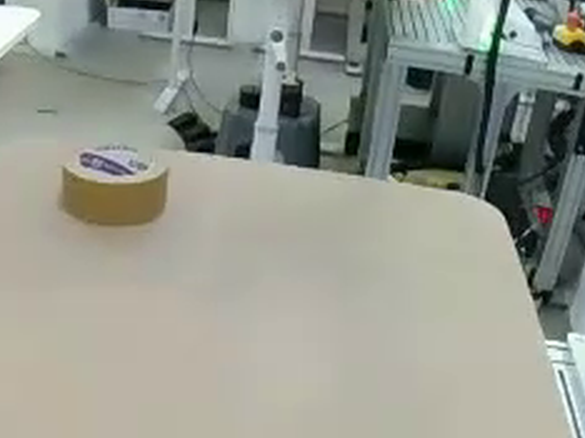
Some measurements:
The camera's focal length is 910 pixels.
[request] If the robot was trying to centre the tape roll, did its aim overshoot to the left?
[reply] no
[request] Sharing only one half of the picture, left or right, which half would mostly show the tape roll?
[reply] left
